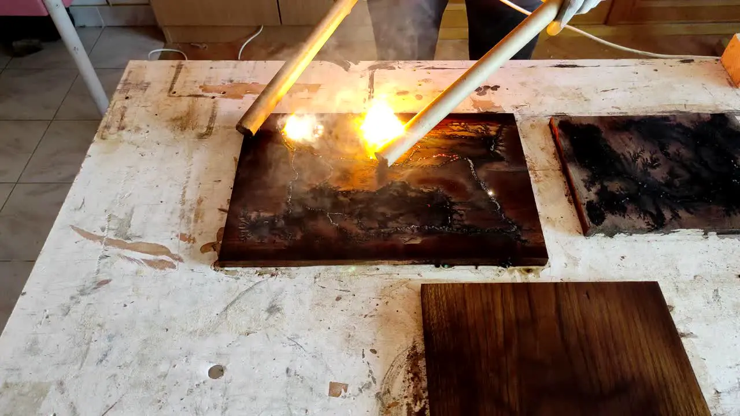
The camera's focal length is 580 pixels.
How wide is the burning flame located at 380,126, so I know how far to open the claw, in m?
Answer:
About 0.056 meters across.
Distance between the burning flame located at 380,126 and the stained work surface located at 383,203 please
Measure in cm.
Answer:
About 13.1 centimeters, straight-line.
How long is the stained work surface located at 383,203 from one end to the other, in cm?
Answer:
Around 36.8 centimeters long.
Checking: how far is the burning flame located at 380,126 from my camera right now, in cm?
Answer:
It's roughly 77.9 centimeters from the lens.
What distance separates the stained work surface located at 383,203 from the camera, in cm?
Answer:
Estimated at 70.0 centimeters.
